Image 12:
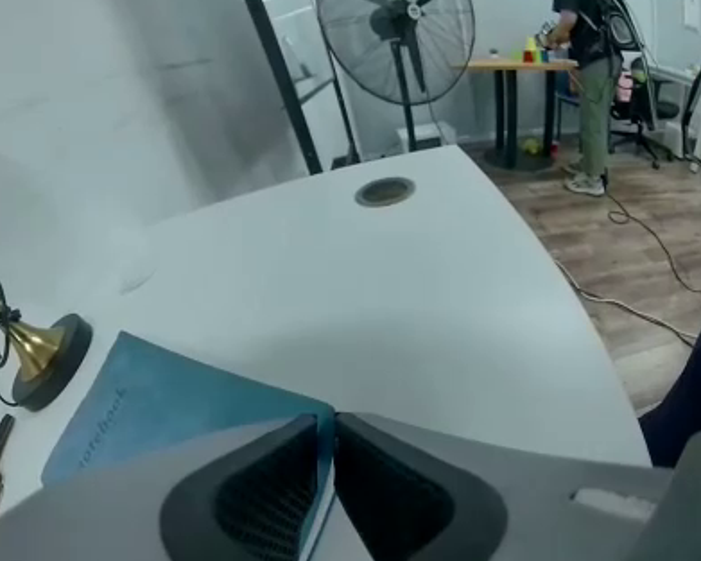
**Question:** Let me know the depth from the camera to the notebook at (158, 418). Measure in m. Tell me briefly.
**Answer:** 0.129 meters.

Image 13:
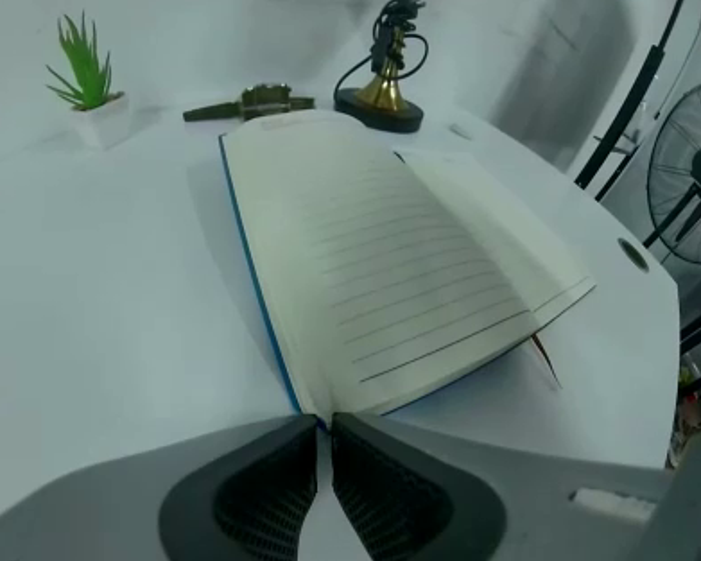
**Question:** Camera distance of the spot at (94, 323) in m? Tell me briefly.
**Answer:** That's 0.117 meters.

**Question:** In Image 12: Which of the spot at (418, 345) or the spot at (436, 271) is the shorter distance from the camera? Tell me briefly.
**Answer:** The spot at (418, 345) is closer.

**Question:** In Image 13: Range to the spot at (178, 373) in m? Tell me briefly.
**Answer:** I'd say 0.115 meters.

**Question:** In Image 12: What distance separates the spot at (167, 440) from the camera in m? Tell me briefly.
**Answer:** The camera is 0.127 meters from the spot at (167, 440).

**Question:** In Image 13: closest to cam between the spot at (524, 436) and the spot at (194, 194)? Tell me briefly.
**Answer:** The spot at (524, 436) is closest.

